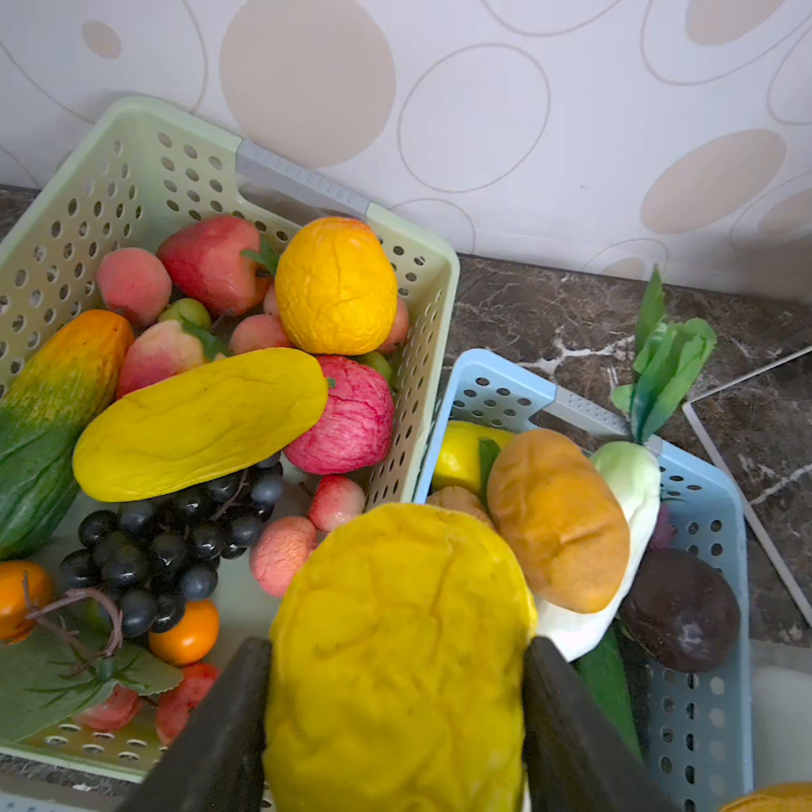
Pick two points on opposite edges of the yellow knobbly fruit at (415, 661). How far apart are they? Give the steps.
True span ≈ 4.7 cm
Edges: (273, 653), (523, 668)
Span in pixels = sqrt((523 - 273)^2 + (668 - 653)^2) = 250 px
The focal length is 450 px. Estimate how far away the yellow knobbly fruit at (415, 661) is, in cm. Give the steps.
Depth = focal length * true span / span in pixels = 450 * 4.7 / 250 = 8.5 cm
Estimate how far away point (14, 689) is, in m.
0.178
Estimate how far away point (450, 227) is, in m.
0.395
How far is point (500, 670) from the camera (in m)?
0.083
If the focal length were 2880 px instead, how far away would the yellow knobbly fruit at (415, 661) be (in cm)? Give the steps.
Depth = focal length * true span / span in pixels = 2880 * 4.7 / 250 = 54.1 cm
